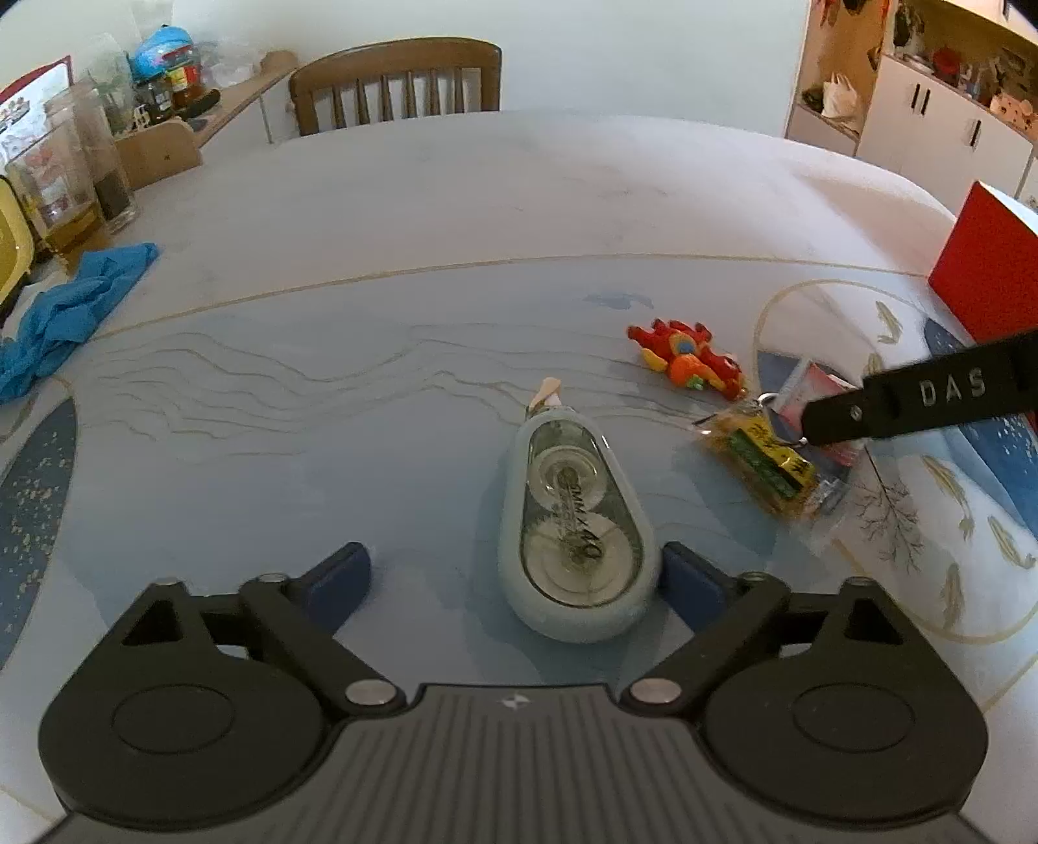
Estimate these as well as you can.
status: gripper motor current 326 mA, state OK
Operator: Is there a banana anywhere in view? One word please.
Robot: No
Operator: More than 3 cm wide: is that true of the tape dispenser near [571, 526]?
Robot: Yes
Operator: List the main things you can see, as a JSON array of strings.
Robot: ["table", "correction tape", "red toy figure", "small snack packet", "blue cloth", "wooden chair", "red box", "glasses", "white cabinets", "gripper"]
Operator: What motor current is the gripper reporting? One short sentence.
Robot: The gripper motor current is 326 mA.
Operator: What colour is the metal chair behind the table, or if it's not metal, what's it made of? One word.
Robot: Wood
